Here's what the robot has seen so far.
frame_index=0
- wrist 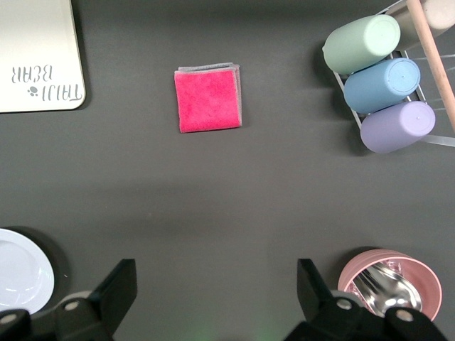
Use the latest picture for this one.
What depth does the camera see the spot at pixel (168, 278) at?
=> approximately 24.9 inches
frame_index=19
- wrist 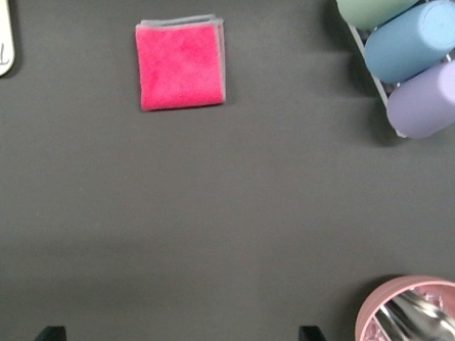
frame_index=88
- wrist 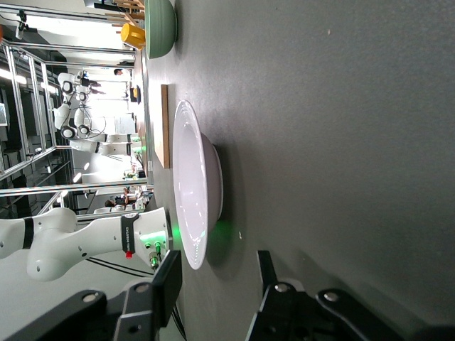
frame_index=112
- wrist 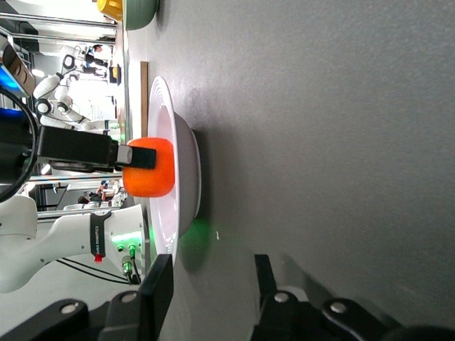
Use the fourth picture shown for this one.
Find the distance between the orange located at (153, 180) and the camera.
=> approximately 12.3 inches
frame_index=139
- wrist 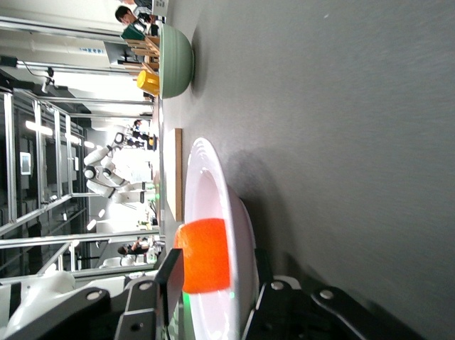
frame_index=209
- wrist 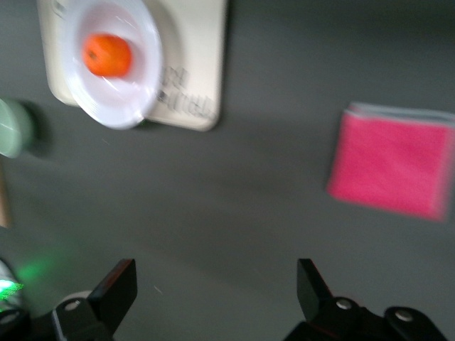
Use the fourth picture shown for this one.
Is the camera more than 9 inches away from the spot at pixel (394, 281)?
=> no
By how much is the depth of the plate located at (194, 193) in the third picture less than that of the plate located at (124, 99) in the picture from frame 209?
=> 2.7 inches
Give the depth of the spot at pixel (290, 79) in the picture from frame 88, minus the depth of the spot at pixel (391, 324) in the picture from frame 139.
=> 3.2 inches
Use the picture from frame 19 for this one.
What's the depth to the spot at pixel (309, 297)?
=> approximately 25.3 inches
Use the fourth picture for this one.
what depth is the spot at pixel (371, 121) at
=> approximately 4.4 inches
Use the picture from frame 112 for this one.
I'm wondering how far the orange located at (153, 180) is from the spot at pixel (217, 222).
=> approximately 3.1 inches
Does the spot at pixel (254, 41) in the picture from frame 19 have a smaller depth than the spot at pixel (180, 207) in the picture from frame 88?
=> no
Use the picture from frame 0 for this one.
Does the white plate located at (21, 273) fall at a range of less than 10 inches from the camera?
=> no
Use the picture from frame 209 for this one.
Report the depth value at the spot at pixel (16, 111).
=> approximately 22.7 inches
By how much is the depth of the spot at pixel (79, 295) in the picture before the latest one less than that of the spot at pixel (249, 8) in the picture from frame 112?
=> 3.5 inches
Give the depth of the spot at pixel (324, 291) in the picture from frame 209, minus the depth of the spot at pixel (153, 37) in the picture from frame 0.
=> -15.8 inches
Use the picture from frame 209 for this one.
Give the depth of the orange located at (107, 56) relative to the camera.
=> approximately 16.4 inches
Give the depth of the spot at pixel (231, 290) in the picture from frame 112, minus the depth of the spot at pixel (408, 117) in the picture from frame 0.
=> -5.9 inches
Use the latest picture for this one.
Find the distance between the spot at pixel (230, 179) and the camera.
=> approximately 17.5 inches
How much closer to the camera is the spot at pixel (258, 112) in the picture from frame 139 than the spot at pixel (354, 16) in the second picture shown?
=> 12.0 inches
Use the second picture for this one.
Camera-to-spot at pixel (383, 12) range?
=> approximately 18.9 inches
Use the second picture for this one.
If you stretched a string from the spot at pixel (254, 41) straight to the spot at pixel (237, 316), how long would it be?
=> approximately 16.9 inches
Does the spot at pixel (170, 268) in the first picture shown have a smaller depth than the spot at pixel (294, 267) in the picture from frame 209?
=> no
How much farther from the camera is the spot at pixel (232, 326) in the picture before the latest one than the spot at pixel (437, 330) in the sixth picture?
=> 2.6 inches
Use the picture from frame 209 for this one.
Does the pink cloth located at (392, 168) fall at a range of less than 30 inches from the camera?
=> yes
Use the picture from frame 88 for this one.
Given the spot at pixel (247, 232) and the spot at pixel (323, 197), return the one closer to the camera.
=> the spot at pixel (323, 197)
